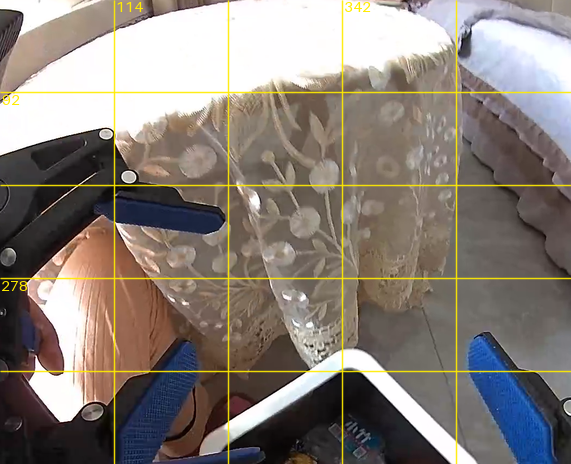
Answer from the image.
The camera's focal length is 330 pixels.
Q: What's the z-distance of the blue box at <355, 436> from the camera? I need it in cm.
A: 41.3
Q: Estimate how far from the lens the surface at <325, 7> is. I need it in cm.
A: 50.0
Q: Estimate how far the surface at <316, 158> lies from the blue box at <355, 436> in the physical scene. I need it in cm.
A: 40.3
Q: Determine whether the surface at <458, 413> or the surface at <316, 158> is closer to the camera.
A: surface at <316, 158>
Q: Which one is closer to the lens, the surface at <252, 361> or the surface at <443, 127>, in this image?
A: surface at <443, 127>
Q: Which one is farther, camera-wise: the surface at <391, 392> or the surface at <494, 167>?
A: surface at <494, 167>
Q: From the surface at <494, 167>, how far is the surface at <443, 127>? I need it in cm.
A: 75.3
